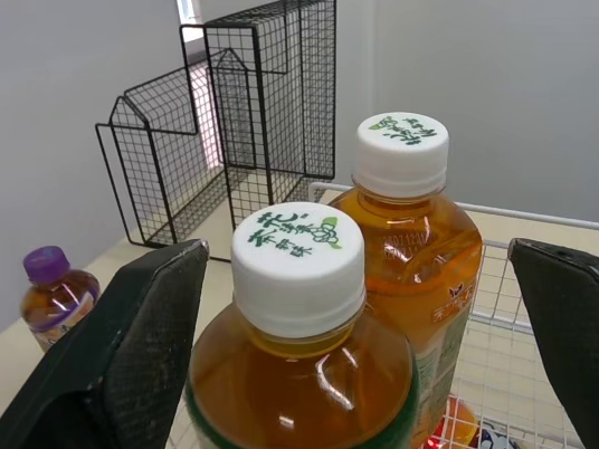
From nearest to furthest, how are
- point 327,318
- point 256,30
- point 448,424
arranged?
1. point 327,318
2. point 448,424
3. point 256,30

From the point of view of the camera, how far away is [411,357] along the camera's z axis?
5.05 inches

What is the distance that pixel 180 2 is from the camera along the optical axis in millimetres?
853

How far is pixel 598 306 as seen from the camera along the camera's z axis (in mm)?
69

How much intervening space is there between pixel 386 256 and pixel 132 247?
53.6cm

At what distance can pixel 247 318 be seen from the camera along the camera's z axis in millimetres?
97

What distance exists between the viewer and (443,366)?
186 millimetres

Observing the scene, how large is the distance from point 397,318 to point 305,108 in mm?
656

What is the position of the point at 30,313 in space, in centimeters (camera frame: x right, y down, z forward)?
(-21.8, 7.2, 37.1)

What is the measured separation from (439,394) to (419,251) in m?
0.094

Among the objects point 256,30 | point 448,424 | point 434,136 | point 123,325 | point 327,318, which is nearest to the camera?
point 123,325

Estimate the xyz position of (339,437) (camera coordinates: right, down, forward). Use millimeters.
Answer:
(9, 46, 97)

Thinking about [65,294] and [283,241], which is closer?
[283,241]

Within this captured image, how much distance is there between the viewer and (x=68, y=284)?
0.379 metres

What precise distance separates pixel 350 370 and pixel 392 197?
57mm

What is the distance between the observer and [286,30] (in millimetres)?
690

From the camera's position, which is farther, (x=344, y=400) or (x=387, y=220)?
(x=387, y=220)

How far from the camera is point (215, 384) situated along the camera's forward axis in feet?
0.343

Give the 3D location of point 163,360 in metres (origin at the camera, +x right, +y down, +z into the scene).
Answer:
(-0.023, 0.023, 0.077)

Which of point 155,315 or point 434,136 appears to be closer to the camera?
point 155,315

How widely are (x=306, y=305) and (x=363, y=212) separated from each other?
0.229 ft

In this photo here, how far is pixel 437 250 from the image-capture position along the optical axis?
5.85 inches

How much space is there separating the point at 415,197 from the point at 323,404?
2.73 inches
